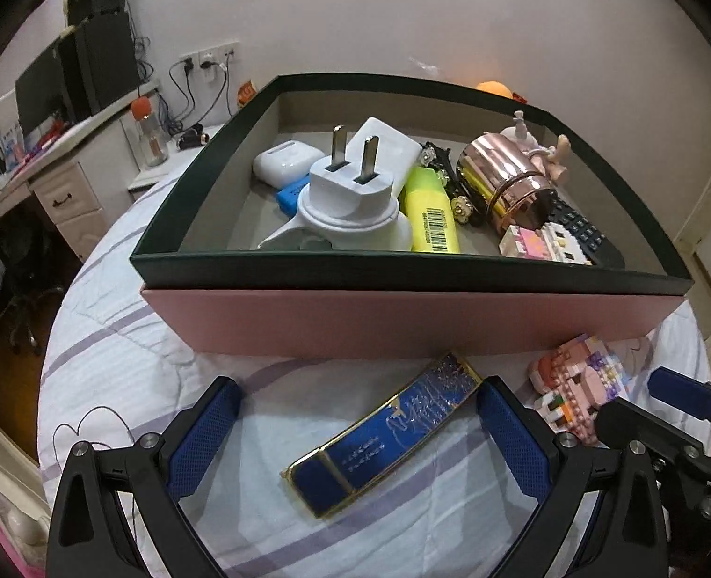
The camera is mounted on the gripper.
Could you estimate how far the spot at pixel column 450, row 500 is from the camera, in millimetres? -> 81 mm
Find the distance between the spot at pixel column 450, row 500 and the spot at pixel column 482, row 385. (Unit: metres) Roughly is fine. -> 0.05 m
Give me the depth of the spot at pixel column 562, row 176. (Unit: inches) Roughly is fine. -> 6 in
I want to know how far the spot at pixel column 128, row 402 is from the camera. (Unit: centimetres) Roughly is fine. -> 9 cm
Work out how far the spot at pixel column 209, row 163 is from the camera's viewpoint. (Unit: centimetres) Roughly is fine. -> 12 cm
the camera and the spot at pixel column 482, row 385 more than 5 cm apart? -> Yes
